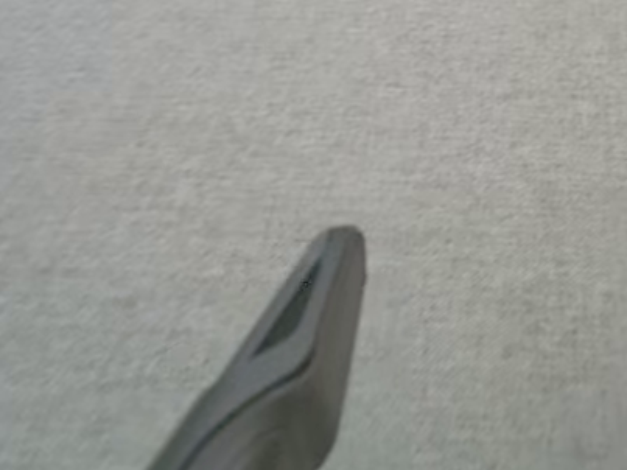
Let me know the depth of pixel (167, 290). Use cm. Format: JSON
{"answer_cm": 17.3}
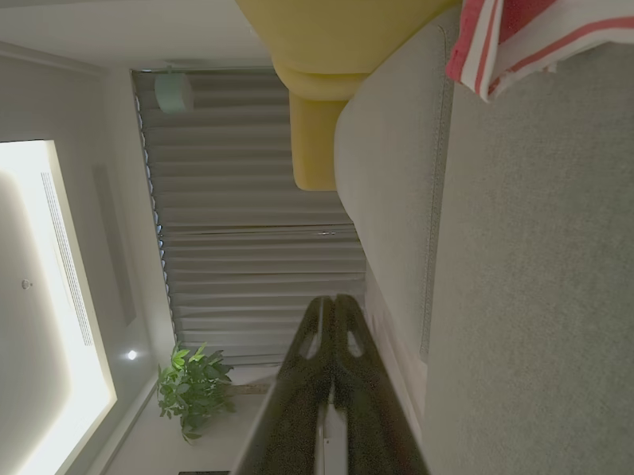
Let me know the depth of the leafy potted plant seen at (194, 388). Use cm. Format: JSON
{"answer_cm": 329.4}
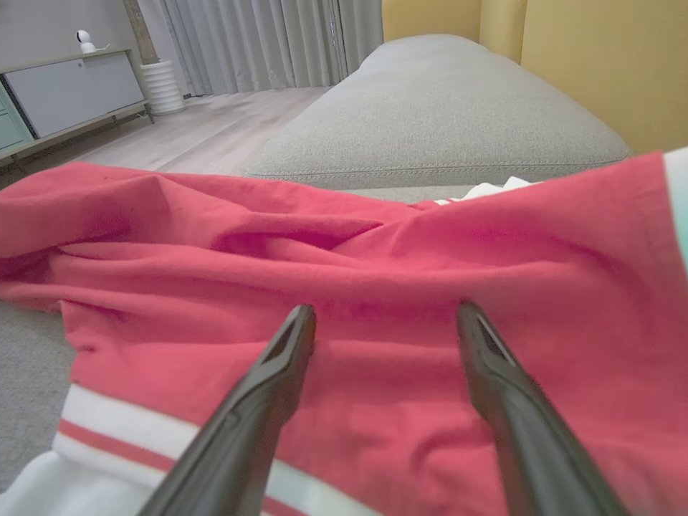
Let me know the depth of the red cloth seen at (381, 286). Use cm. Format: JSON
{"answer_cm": 11.3}
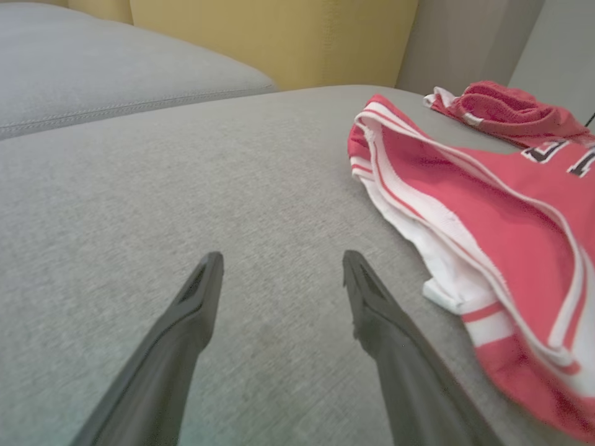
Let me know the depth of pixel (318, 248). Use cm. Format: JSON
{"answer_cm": 15.6}
